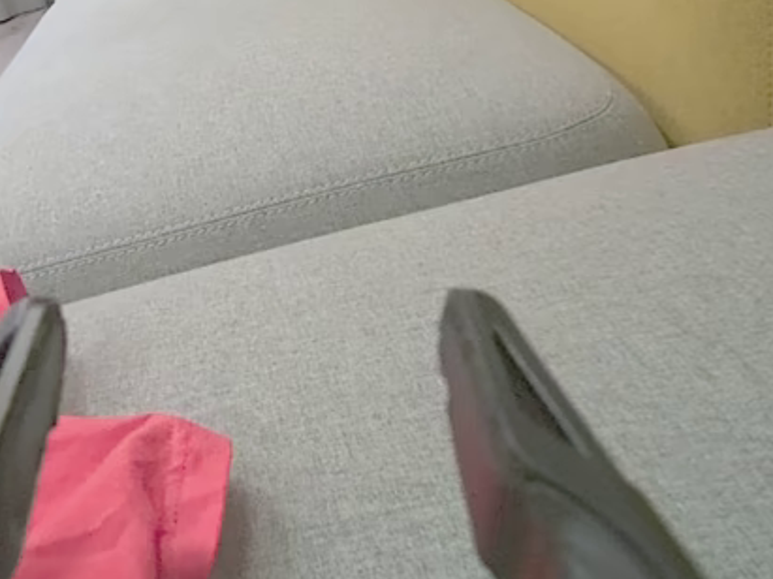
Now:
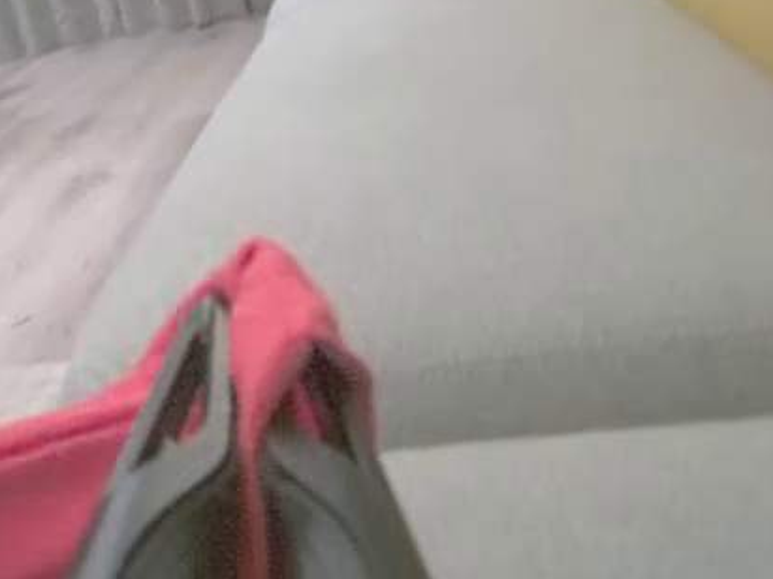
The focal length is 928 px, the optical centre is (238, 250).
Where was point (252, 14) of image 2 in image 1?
[48, 0]
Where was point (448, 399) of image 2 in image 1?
[207, 248]
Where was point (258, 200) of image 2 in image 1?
[40, 123]
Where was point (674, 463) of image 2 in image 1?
[360, 234]
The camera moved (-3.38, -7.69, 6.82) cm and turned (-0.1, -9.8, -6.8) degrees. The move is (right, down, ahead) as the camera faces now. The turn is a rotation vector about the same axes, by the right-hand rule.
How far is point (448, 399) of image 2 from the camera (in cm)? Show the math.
Match in image 1: (207, 248)
Lens distortion: small
Corrected for the turn = (207, 248) rotated by (0.1, 9.8, 6.8) degrees = (367, 252)
Parallax in y = 252 - 399 = -147 px
Pixels from centre = 252 - 250 = 2 px
Depth = (focal length × move down - pixels from centre × move ahead) / parallax = (928 × (-7.69) - 2 × 6.82) / (-147) = (-7136.32 - 13.64) / (-147) = -7149.96 / (-147) = 48.6 cm
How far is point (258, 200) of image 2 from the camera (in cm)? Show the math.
Match in image 1: (40, 123)
Lens distortion: small
Corrected for the turn = (40, 123) rotated by (0.1, 9.8, 6.8) degrees = (217, 111)
Parallax in y = 111 - 200 = -89 px
Pixels from centre = 111 - 250 = -139 px
Depth = (focal length × move down - pixels from centre × move ahead) / parallax = (928 × (-7.69) - (-139) × 6.82) / (-89) = (-7136.32 - (-947.98)) / (-89) = -6188.34 / (-89) = 69.5 cm
